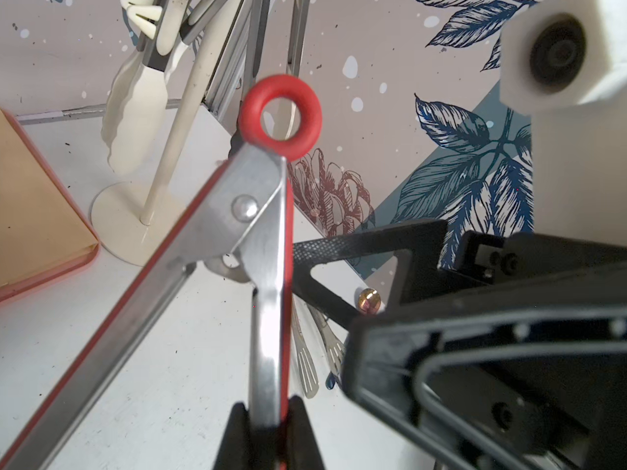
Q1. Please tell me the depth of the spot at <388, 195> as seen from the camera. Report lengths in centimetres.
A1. 66 centimetres.

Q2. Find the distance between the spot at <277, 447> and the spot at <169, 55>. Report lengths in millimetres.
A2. 254 millimetres.

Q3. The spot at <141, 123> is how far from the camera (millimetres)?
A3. 241 millimetres.

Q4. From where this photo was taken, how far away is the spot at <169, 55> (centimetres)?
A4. 23 centimetres.

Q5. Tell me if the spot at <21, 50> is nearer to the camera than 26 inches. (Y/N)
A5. Y.

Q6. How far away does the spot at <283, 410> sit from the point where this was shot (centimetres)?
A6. 8 centimetres.

